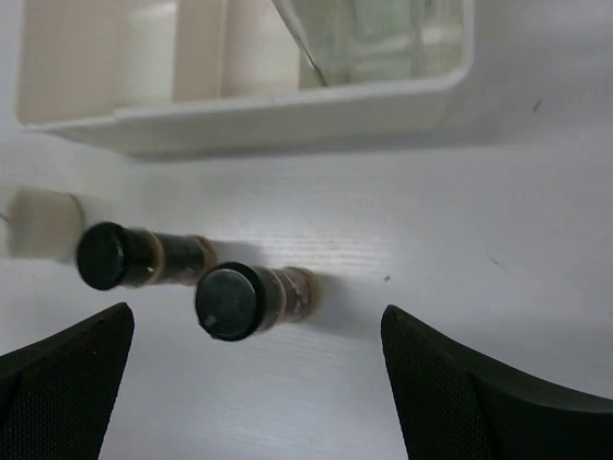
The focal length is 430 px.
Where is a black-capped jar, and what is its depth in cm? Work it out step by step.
Location: (242, 300)
Endpoints: (245, 265), (266, 329)
Apparent size = √((266 - 245)² + (329 - 265)²) = 67 px
Physical size ≈ 3.6 cm
Depth = focal length · physical size / apparent size = 430 · 3.6 / 67 = 23.1 cm
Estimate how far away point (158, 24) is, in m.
0.366
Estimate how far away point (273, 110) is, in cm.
23.5
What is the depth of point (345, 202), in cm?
30.2
